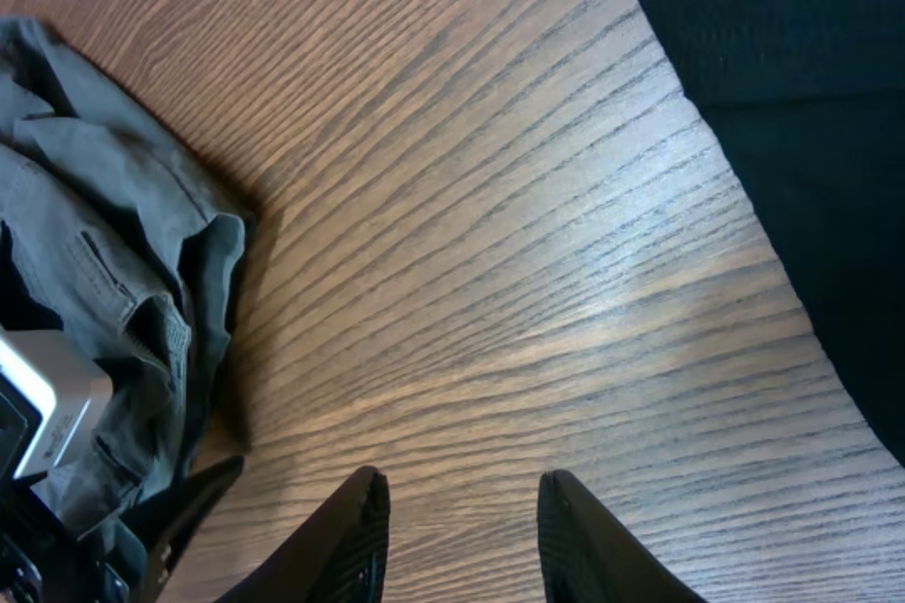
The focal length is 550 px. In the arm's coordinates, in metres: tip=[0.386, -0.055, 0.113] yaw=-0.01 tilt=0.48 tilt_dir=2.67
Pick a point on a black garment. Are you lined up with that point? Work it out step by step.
Black garment: at (843, 89)
Spot straight below the gripper: (602, 328)
Offset right in the image ≈ 0.062 m
Offset up in the image ≈ 0.077 m
Image right, in the arm's axes = (cos(yaw), sin(yaw)) = (cos(-0.01), sin(-0.01)) = (1.000, -0.010)
Image up, in the arm's axes = (-sin(yaw), cos(yaw)) = (0.010, 1.000)
Move = offset right × image right + offset up × image up = 0.062 × (1.000, -0.010) + 0.077 × (0.010, 1.000) = (0.063, 0.076) m
New position = tip + move = (0.386, -0.055) + (0.063, 0.076) = (0.449, 0.021) m
Length of the move = √(0.063² + 0.076²) = 0.099 m
Lined up (within 0.02 m)? 0.099 ≥ 0.02, so no
